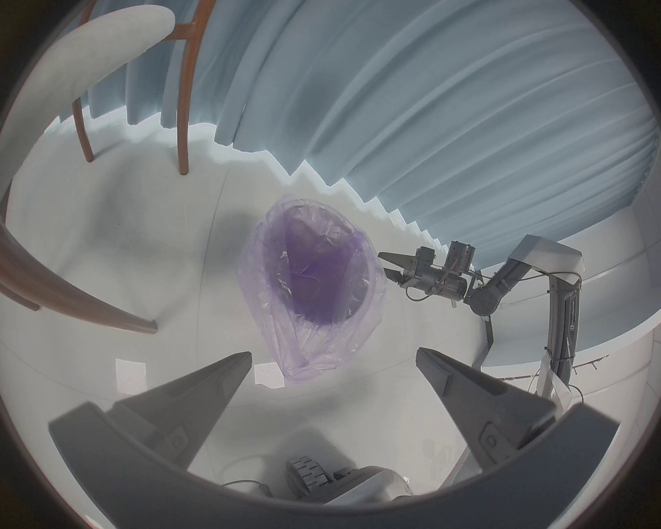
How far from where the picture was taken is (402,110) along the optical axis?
15.19 inches

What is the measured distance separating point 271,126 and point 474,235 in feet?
4.921

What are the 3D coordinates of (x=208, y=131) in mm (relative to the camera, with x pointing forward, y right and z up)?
(454, -426, 468)

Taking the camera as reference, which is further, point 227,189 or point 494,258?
point 494,258

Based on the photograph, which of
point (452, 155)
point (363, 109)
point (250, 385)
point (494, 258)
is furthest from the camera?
point (494, 258)

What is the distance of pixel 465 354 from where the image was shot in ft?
3.681

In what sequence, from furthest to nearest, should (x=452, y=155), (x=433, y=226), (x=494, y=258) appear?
1. (x=494, y=258)
2. (x=433, y=226)
3. (x=452, y=155)

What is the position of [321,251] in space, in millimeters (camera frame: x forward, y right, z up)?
(397, -20, 30)

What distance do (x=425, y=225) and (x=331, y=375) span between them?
1.023 meters

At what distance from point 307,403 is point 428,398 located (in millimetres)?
709

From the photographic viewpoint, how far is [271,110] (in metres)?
0.392

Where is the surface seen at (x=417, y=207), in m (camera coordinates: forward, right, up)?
(0.885, 0.474, 0.312)

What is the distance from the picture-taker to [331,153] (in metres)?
0.583

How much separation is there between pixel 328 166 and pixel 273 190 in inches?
9.09

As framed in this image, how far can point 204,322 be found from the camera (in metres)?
0.341

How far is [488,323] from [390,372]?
2.081 meters

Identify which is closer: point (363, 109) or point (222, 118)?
point (222, 118)

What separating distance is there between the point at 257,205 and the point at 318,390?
576mm

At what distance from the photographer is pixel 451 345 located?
3.271 feet

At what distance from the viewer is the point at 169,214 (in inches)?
13.63

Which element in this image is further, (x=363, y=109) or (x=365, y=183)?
(x=365, y=183)

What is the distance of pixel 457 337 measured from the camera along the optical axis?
1.093m

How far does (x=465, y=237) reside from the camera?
118.0cm
